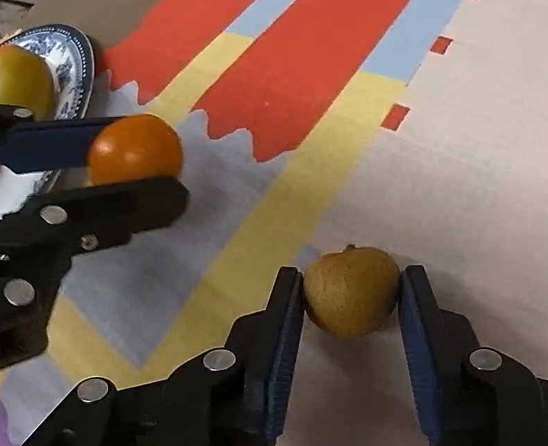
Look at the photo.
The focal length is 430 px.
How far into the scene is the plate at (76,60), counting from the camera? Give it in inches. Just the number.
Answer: 9.0
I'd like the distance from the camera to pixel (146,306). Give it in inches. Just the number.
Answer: 6.2
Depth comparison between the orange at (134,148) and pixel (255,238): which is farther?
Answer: pixel (255,238)
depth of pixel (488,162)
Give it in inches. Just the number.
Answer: 5.7
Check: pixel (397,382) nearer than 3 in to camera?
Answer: no
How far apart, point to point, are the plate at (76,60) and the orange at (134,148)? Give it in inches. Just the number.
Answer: 5.7
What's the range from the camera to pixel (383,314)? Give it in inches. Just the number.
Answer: 4.1
